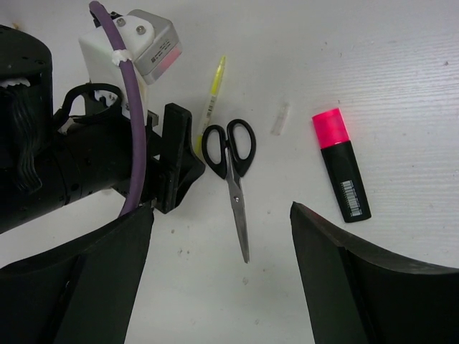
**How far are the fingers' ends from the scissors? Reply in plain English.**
The gap between the jaw tips and the scissors is about 16.6 centimeters.

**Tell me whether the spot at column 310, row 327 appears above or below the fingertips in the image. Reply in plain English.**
In the image, the spot at column 310, row 327 is below the fingertips.

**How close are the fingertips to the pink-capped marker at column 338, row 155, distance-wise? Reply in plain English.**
The pink-capped marker at column 338, row 155 sits 15.3 centimeters from the gripper's fingertips.

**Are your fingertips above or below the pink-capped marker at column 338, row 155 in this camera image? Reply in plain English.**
The fingertips appear below the pink-capped marker at column 338, row 155 in the camera image.

